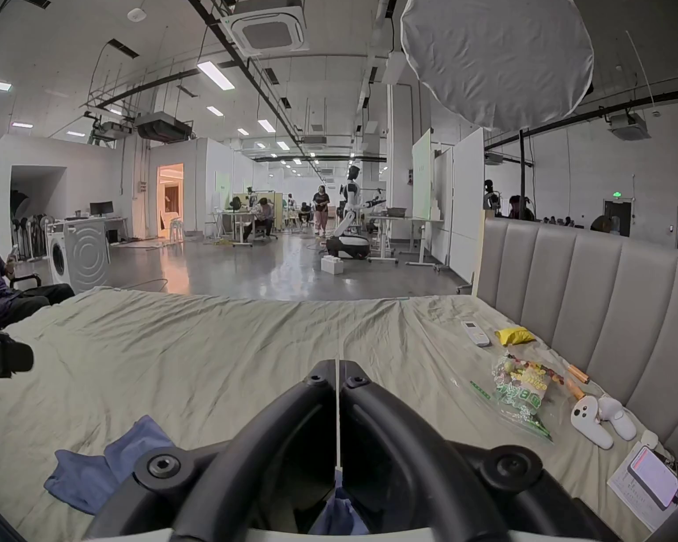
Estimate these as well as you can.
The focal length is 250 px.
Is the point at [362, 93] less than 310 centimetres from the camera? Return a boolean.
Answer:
false
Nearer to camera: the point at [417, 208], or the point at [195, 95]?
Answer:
the point at [417, 208]
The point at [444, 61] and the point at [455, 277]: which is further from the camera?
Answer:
the point at [455, 277]
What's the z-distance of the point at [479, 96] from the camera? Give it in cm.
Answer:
80 centimetres
